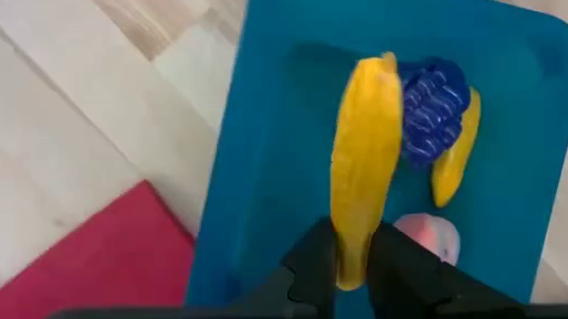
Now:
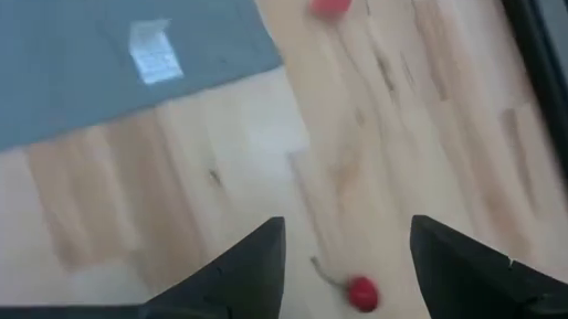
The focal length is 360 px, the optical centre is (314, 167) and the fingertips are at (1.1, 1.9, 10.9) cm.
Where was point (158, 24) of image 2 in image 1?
out of view
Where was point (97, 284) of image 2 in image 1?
[186, 62]
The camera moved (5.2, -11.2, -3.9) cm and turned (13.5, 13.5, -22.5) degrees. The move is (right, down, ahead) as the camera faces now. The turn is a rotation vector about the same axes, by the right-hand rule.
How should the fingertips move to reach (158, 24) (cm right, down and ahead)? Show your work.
Same point in image 1: out of view, so can't triangulate
Depth by eye ≈ 24.6 cm
Right of the camera ≈ -10.8 cm
Down from the camera ≈ -9.9 cm
Offset = (right, down, depth) - fingertips = (-10.8, -9.9, 24.6) - (1.1, 1.9, 10.9) = (-11.9, -11.8, 13.7) cm
Would the fingertips close on that exact spot? no
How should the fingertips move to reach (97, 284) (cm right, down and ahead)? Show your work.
Same point in image 1: (186, 62)
Lens distortion: small
Without the rotation = (186, 62) rotated by (-13.5, -13.5, 22.5) degrees = (131, 83)
Parallax in y = 83 - 284 = -201 px
Pixels from centre = 83 - 167 = -84 px
Depth = (focal length · move down - pixels from centre · move ahead) / parallax = (360 · (-11.2) - (-84) · (-3.9)) / (-201) = (-4032 - 327.6) / (-201) = -4359.6 / (-201) = 21.7 cm
Right of the camera = (x - centre x) · depth / focal length = (97 - 314) · 21.7 / 360 = -13.1 cm
Down from the camera = (y - centre y) · depth / focal length = (284 - 167) · 21.7 / 360 = 7.1 cm
Offset = (right, down, depth) - fingertips = (-13.1, 7.1, 21.7) - (1.1, 1.9, 10.9) = (-14.2, 5.2, 10.8) cm
Would the fingertips close on that exact spot? no
